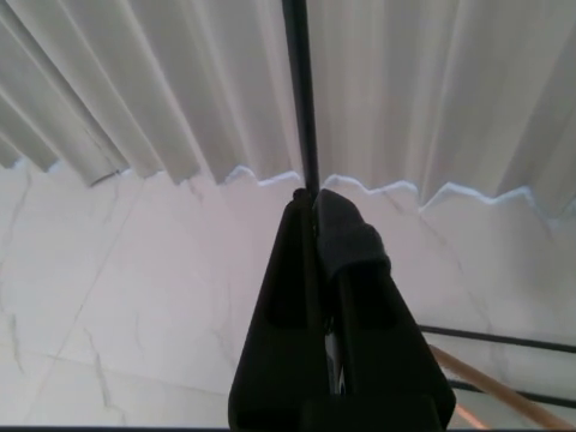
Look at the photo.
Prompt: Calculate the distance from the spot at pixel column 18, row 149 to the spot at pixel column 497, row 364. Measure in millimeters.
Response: 1975 millimeters

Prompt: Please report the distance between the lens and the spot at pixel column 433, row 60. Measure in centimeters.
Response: 100.5 centimeters

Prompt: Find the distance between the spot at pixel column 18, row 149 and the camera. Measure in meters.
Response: 1.650 meters

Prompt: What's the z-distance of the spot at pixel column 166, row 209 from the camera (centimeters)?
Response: 155.5 centimeters

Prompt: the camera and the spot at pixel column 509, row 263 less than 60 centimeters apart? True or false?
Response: false

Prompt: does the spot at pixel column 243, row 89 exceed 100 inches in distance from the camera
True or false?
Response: false

